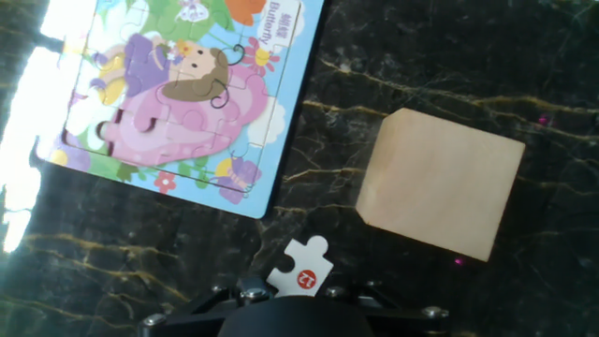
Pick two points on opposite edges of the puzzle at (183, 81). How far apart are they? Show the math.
Actual size ≈ 14.7 cm
Edges: (64, 51), (292, 110)
Size in the image = sqrt((292 - 64)^2 + (110 - 51)^2) = 236 px
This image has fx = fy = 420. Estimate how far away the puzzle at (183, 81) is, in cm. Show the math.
Distance from the camera = focal length * actual size / size in the image = 420 * 14.7 / 236 = 26.2 cm
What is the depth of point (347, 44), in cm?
26.0
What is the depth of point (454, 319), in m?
0.259
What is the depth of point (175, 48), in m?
0.260
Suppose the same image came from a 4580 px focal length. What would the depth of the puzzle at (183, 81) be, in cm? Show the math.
Distance from the camera = focal length * actual size / size in the image = 4580 * 14.7 / 236 = 285.3 cm
